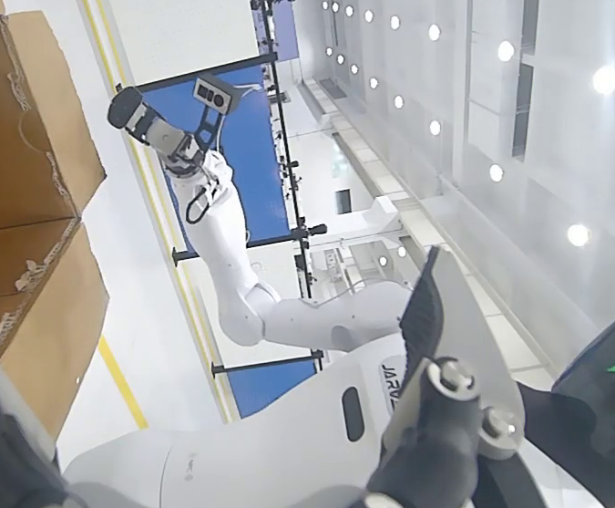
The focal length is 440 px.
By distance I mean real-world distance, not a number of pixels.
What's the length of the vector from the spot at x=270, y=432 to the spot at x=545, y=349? 6.350 m.
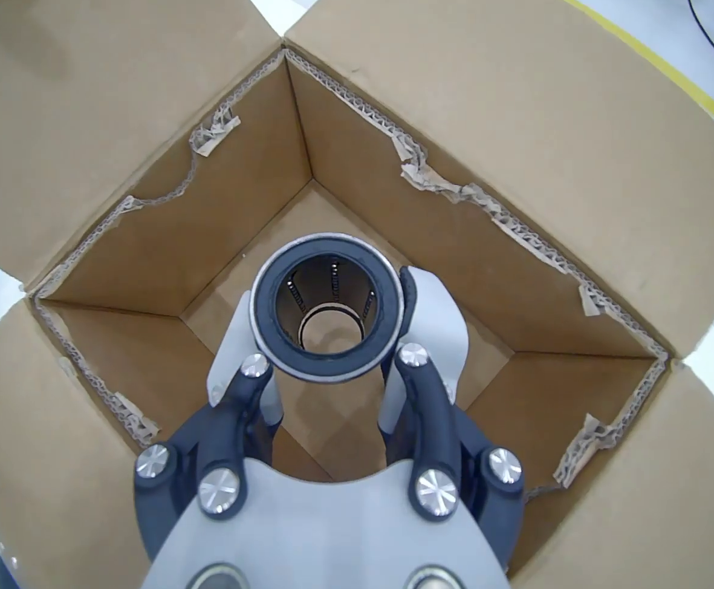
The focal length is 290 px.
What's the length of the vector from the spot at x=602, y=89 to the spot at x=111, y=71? 0.275 m.
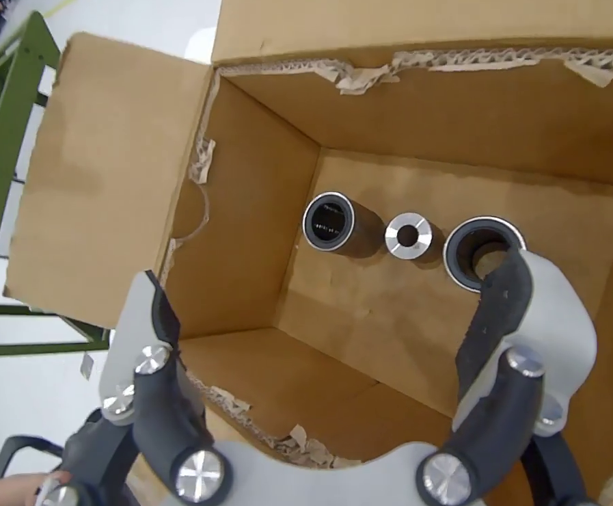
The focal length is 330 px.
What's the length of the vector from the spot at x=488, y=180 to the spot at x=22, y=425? 3.148 m.
